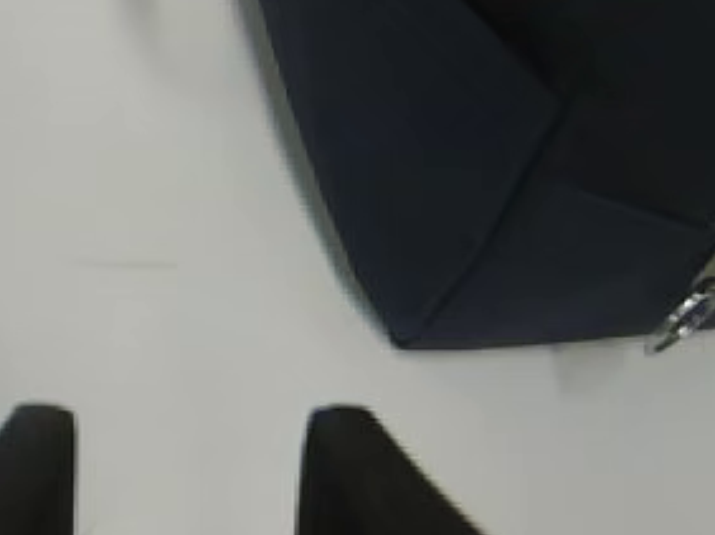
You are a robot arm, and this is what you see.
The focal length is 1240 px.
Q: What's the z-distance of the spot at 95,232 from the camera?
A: about 43.7 cm
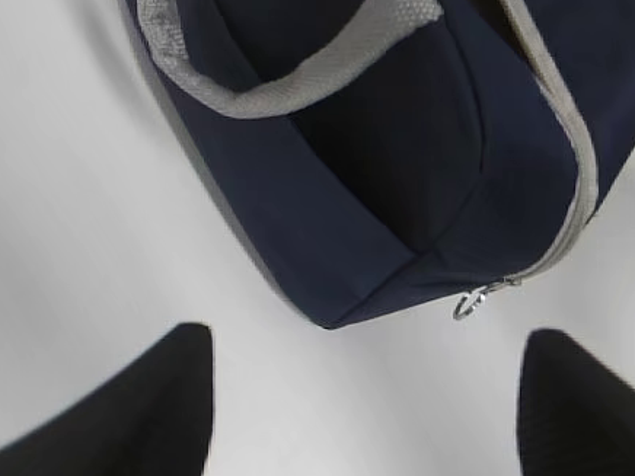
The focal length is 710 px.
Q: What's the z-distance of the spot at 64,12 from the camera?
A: about 39.1 cm
